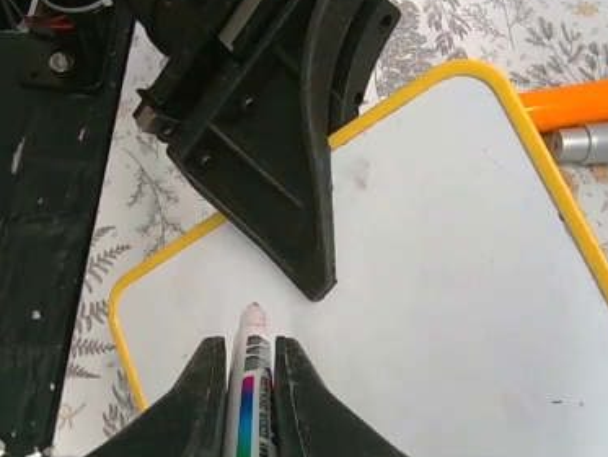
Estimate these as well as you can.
Which sits further from the lens, the marker at (253, 410) or the board at (471, 312)?
board
camera to the surface at (460, 118) distance pls
(in centimetres) Leave out the unit.
22.8
need distance the marker at (253, 410) to the board at (471, 312)
(in centimetres) Leave out the unit.
13.0
Camera-to-surface at (344, 441) range? (in centimetres) Leave out the unit.
8.6
Say how far the surface at (437, 226) is from the surface at (22, 162). (in centimetres) Leave out the unit.
36.4
Judging from the image, how far is the surface at (501, 320) from the surface at (439, 345)? (in centimetres) Leave out the unit.
2.3
Estimate the distance that separates the surface at (460, 118) and the surface at (173, 319). (in centimetres) Leave out the unit.
15.0
